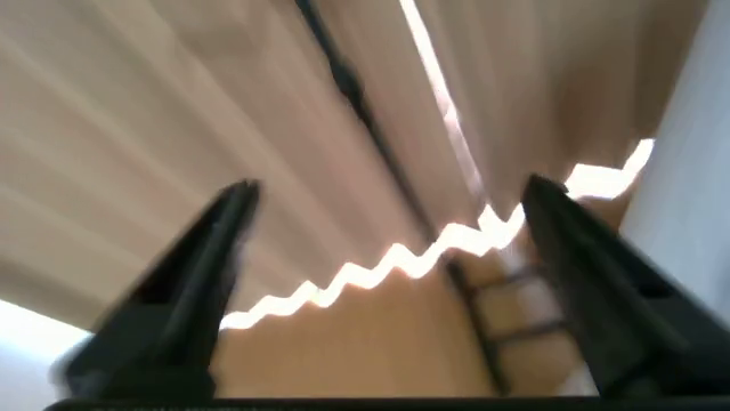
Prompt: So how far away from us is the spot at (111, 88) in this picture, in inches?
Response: Depth: 29.6 in.

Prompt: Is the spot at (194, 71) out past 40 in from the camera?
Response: nope

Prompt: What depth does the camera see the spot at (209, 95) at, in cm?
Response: I'd say 80.0 cm.

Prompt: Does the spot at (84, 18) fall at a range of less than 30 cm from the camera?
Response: nope

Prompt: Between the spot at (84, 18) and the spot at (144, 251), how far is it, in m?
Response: My estimate is 0.650 m.

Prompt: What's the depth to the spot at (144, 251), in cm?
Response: It's 108.6 cm away.

